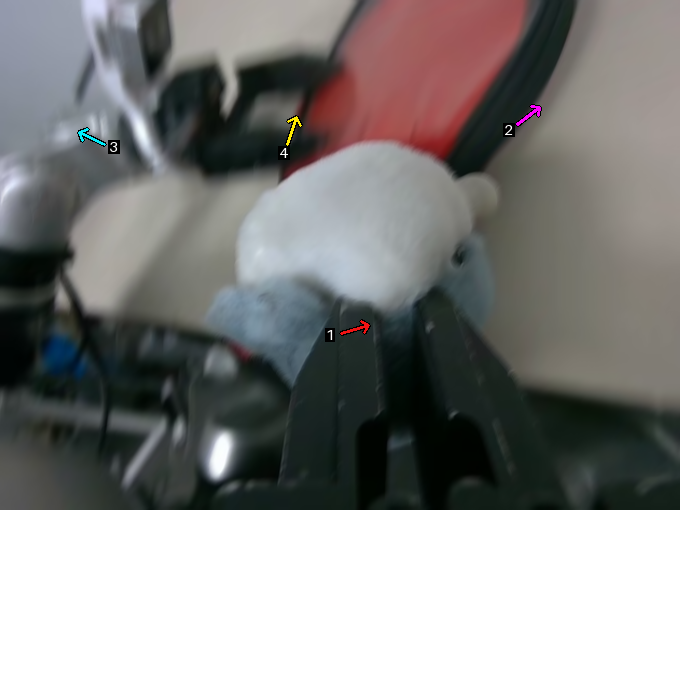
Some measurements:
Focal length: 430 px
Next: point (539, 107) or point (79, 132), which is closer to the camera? Point (539, 107).
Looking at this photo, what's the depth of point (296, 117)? Around 11 inches.
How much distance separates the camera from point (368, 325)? Around 3 inches.
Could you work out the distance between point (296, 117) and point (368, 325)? Around 9 inches.
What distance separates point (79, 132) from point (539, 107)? Around 11 inches.
